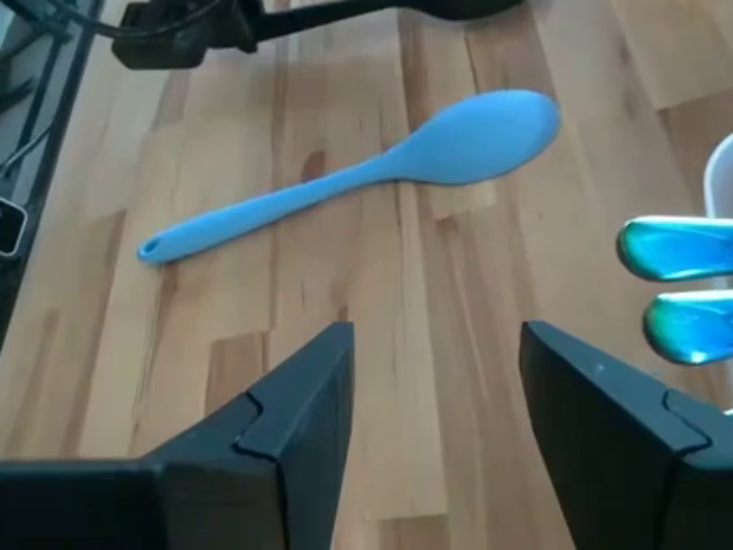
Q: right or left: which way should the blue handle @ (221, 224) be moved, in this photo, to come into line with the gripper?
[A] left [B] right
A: B
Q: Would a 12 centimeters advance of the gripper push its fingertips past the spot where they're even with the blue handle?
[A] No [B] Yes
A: A
